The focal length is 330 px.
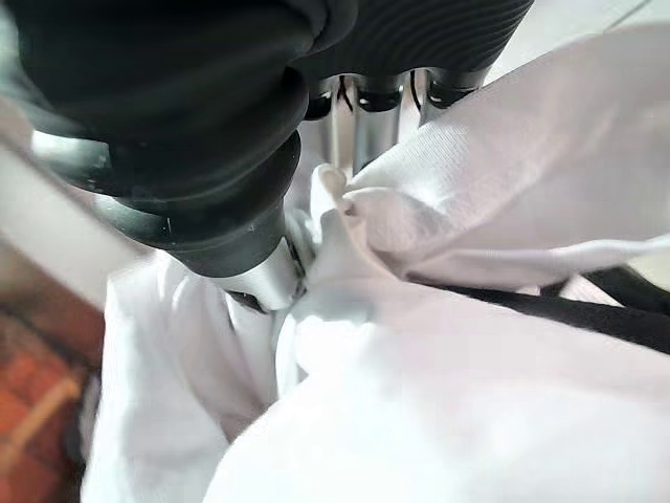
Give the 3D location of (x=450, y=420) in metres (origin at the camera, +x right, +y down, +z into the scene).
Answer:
(0.028, 0.033, 0.071)

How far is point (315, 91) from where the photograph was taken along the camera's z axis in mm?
103

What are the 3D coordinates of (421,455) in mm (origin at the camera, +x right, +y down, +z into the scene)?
(22, 41, 71)

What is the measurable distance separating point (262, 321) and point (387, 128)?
77 mm

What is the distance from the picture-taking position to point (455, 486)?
0.067m

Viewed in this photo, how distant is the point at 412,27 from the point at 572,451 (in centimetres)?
9.7

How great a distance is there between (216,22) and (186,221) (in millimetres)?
32

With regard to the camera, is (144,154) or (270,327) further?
(270,327)

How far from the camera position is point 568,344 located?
76 millimetres

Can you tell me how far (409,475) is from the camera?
71mm

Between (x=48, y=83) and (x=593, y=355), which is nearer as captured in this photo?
(x=48, y=83)

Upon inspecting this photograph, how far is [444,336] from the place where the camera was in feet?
0.262

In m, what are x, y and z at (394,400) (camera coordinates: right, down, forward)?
(0.017, 0.031, 0.075)

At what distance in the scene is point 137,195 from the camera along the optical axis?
0.054 meters

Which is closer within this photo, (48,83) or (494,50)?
(48,83)

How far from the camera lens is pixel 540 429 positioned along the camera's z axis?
6.7 centimetres

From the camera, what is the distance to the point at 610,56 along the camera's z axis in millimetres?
86

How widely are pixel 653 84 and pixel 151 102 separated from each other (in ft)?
0.394

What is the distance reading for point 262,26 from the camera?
0.155ft

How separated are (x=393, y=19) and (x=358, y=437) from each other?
0.316ft

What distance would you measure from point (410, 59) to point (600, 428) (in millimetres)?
95
